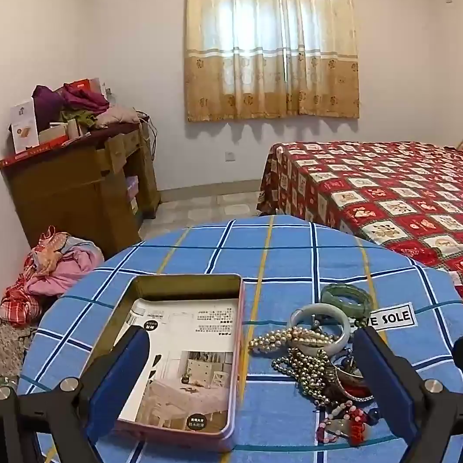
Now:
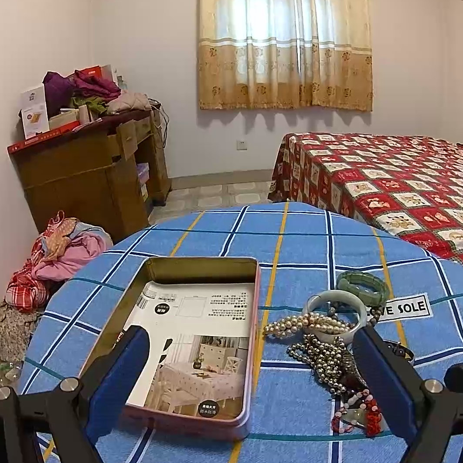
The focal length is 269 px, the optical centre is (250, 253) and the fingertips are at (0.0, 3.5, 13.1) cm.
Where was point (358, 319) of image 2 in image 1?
[342, 331]
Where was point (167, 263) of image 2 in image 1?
[155, 280]
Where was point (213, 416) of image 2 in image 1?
[201, 429]
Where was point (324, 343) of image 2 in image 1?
[308, 356]
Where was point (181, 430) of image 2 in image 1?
[171, 443]
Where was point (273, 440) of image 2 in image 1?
[259, 451]
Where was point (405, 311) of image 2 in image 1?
[389, 321]
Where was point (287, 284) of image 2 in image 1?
[271, 298]
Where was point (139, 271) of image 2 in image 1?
[127, 289]
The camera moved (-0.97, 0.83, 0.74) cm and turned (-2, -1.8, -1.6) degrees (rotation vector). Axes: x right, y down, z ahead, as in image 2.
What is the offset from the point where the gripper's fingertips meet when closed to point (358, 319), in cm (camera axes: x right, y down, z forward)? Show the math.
Match in image 1: (342, 331)
Lens distortion: too large to triangulate
Depth by eye ≈ 26.7 cm
Right of the camera ≈ 11.7 cm
Down from the camera ≈ 7.0 cm
Offset = (right, down, depth) - fingertips = (11.7, 7.0, 26.7) - (0.0, 3.5, 13.1) = (11.7, 3.5, 13.6) cm
Between the fingers? no
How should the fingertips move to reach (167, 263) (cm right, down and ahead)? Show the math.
Match in image 1: (155, 280)
Lens distortion: small
With the camera's turn undone = (155, 280) rotated by (2, 1.8, 1.6) degrees = (164, 268)
Parallax in y = 268 - 263 = 5 px, too small to triangulate
Depth by eye ≈ 33.9 cm
Right of the camera ≈ -10.8 cm
Down from the camera ≈ 1.3 cm
Offset = (right, down, depth) - fingertips = (-10.8, 1.3, 33.9) - (0.0, 3.5, 13.1) = (-10.8, -2.2, 20.8) cm
Between the fingers? no
